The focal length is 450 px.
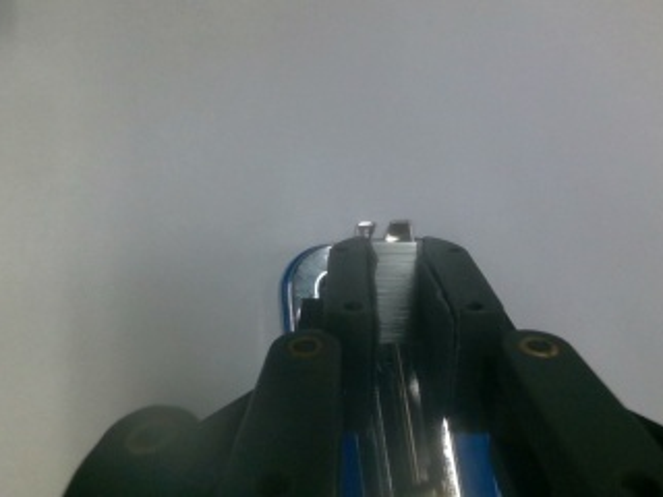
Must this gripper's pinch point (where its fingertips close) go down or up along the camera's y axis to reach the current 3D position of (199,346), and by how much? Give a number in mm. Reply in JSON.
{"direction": "down", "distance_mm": 22}

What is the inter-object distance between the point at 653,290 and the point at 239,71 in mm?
175

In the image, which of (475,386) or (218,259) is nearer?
(475,386)

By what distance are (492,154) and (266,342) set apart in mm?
109

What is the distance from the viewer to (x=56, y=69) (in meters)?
0.178

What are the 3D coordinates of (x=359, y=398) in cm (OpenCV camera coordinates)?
(0.5, 2.5, 7.6)

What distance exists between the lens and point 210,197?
0.161 metres

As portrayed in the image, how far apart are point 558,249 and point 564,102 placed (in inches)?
2.60

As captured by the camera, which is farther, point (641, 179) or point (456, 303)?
point (641, 179)

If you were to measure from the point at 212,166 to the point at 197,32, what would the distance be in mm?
64

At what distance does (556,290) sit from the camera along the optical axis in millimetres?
152

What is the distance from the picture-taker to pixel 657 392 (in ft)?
0.461

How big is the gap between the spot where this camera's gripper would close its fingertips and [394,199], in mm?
57

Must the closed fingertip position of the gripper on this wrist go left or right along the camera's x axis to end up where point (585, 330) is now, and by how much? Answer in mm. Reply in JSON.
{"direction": "right", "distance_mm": 71}

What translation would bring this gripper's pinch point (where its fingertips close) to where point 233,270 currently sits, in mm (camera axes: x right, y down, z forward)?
(-47, -1, 40)

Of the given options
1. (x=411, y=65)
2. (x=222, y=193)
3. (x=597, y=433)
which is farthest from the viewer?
(x=411, y=65)

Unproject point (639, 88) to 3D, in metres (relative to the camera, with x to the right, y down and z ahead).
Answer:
(0.131, -0.068, 0.183)

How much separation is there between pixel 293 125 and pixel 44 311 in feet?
0.344

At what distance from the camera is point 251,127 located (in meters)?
0.171

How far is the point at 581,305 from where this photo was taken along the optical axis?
0.493 ft

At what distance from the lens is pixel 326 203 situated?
161mm

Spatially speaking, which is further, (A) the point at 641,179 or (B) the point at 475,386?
(A) the point at 641,179

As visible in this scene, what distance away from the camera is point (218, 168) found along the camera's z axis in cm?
16.5

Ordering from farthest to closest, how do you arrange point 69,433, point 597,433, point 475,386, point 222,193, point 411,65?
point 411,65 > point 222,193 > point 69,433 > point 475,386 > point 597,433

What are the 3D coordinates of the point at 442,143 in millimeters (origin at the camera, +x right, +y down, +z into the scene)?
(43, -40, 171)

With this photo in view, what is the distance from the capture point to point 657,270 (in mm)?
155

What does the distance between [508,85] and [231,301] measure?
13.9 cm
